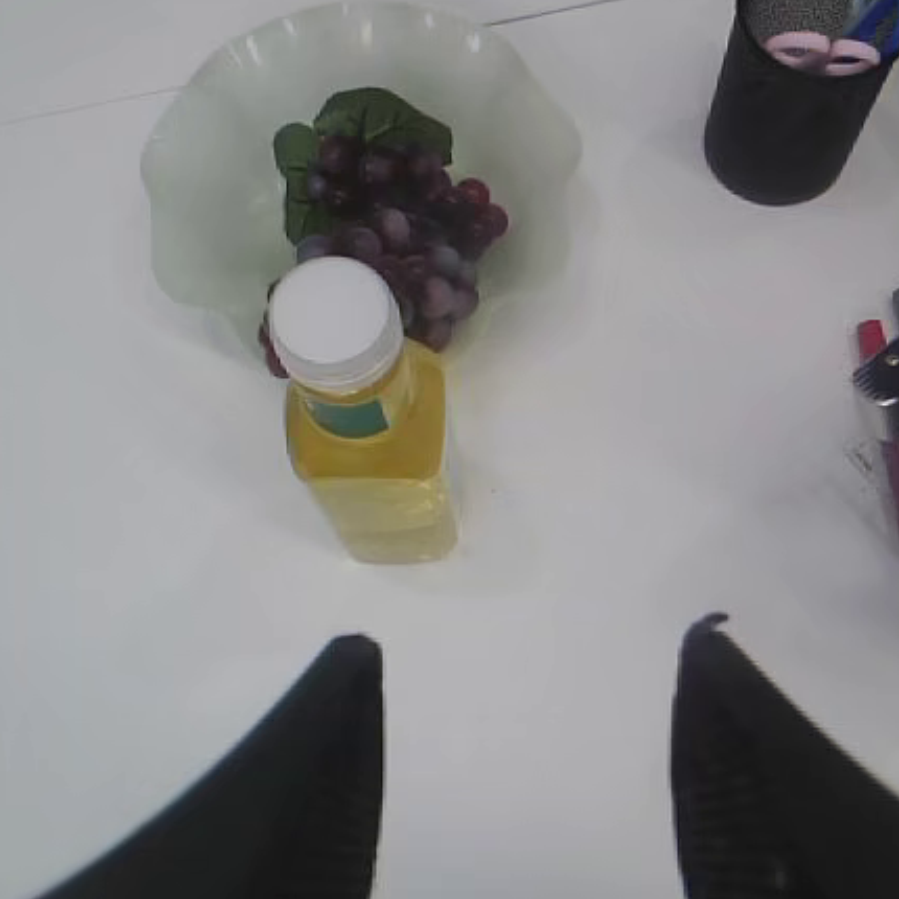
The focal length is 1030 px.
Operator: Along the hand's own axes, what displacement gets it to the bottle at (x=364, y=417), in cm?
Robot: 5.3 centimetres to the left; 4.7 centimetres down; 22.8 centimetres forward.
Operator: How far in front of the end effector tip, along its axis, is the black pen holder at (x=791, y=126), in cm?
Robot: 42.5 centimetres.
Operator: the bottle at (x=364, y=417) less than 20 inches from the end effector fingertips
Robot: Yes.
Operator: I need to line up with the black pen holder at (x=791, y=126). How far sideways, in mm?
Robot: 132 millimetres to the right.
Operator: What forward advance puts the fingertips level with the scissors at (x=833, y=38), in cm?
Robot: 41.5 centimetres.
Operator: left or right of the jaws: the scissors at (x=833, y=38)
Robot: Right.
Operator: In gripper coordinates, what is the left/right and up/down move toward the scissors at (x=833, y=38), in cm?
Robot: 14.5 centimetres to the right; 7.3 centimetres up.
